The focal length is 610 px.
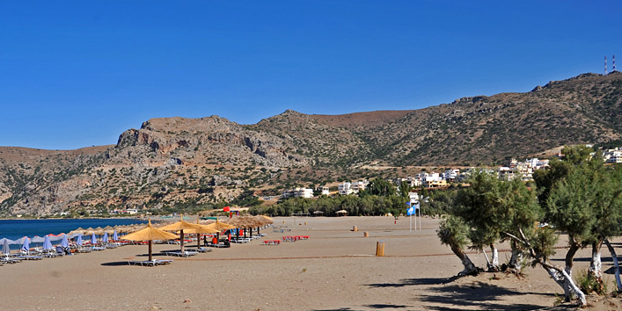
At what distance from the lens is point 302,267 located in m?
20.7

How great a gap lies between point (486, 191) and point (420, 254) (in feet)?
50.6

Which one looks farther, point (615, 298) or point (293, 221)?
point (293, 221)

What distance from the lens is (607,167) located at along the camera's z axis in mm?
15253

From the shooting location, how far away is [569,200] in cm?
1014

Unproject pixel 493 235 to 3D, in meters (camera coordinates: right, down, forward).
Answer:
(3.09, 1.37, 10.69)

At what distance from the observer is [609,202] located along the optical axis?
10052 mm

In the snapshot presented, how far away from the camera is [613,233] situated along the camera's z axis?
10.3 m

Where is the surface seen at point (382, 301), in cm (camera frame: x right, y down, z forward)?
(146, 306, 1287)

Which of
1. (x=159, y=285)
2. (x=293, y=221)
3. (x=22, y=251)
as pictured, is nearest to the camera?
(x=159, y=285)

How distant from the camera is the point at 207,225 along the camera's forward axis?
29266mm

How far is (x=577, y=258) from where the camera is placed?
20087 millimetres

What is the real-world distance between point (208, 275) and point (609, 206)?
40.8 ft

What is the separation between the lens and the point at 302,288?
15.2 meters

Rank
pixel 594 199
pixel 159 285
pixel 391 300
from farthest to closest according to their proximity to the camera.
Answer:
pixel 159 285
pixel 391 300
pixel 594 199

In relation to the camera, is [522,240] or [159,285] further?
[159,285]

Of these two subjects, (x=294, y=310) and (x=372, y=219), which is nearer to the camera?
(x=294, y=310)

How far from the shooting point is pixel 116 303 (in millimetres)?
13480

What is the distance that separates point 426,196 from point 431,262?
199ft

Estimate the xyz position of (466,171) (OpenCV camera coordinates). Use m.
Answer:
(3.03, 0.32, 12.30)

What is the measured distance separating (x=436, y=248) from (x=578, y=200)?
62.3ft

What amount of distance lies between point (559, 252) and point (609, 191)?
14.6 m

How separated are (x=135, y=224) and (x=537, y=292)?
6913cm
